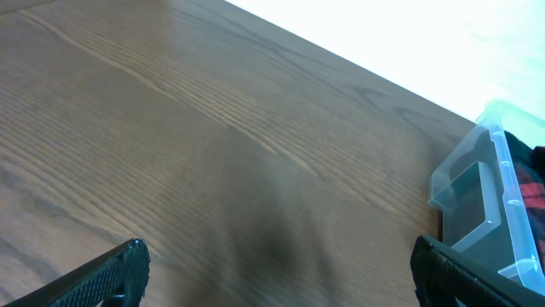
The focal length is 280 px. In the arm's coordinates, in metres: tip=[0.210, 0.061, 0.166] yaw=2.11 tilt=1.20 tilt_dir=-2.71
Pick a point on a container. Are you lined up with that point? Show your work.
Container: at (475, 195)
Going straight down, the gripper lands: below the picture
Offset right in the picture ≈ 0.260 m
Offset up in the picture ≈ 0.132 m
Picture right, in the arm's axes = (cos(yaw), sin(yaw)) = (cos(2.11), sin(2.11)) = (-0.513, 0.858)
Picture up, in the arm's axes = (-sin(yaw), cos(yaw)) = (-0.858, -0.513)
Move = offset right × picture right + offset up × picture up = 0.260 × (-0.513, 0.858) + 0.132 × (-0.858, -0.513) = (-0.247, 0.155) m
Goal = tip + move = (0.210, 0.061) + (-0.247, 0.155) = (-0.037, 0.216) m
Distance to move = √((-0.247)² + 0.155²) = 0.292 m
Lined up (within 0.02 m)? 0.292 ≥ 0.02, so no
